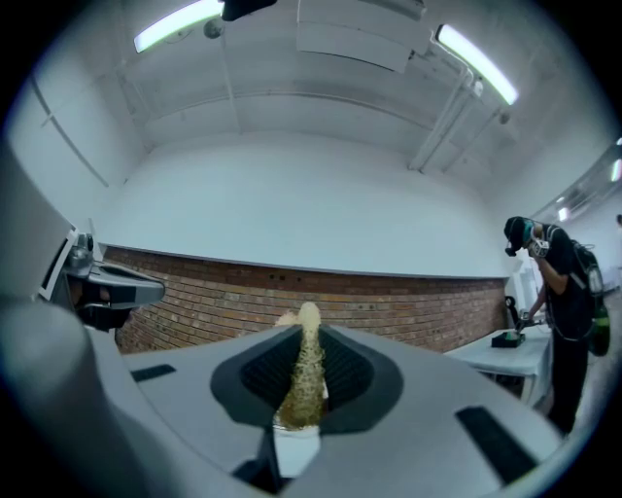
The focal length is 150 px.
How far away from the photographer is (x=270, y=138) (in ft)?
4.62

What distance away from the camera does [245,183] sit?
1.12 metres

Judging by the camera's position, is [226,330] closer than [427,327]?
Yes

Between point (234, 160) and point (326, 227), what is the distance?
3.754ft

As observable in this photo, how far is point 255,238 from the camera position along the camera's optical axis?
0.95m

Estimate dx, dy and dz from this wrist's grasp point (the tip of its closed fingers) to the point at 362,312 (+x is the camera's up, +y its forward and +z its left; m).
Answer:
(-0.384, 0.857, -0.362)

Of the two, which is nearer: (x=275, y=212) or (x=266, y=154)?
(x=275, y=212)

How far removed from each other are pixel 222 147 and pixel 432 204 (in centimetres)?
243.1

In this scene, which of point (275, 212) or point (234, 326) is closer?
point (234, 326)

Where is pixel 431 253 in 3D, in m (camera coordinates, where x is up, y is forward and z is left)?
(-0.021, 1.065, -1.018)

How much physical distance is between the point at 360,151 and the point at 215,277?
1.94 meters

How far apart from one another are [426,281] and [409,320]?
39.4 centimetres

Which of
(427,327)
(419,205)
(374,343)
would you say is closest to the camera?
(374,343)

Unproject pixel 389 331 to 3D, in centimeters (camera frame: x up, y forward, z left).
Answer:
(-58.6, 92.4, -55.8)

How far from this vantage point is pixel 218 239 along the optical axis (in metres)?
0.91

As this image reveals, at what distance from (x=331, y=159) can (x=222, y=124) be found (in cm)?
142.5

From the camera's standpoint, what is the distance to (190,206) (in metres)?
0.99

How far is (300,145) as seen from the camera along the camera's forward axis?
4.602 feet

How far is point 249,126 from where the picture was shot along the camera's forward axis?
4.560 ft

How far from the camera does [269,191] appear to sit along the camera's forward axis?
43.81 inches

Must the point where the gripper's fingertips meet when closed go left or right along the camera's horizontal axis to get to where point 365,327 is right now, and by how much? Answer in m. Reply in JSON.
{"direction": "right", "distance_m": 0.378}

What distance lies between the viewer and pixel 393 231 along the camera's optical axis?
3.605ft

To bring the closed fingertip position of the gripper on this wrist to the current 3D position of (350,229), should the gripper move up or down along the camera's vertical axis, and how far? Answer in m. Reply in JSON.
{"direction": "up", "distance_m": 0.214}

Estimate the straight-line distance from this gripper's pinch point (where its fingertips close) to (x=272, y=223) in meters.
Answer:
0.97

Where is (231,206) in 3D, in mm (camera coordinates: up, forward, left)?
(341, 1026, 624)

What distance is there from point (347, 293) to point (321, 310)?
22.4 centimetres

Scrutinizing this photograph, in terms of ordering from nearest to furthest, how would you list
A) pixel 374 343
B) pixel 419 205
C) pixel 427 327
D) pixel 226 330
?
pixel 374 343 → pixel 226 330 → pixel 427 327 → pixel 419 205
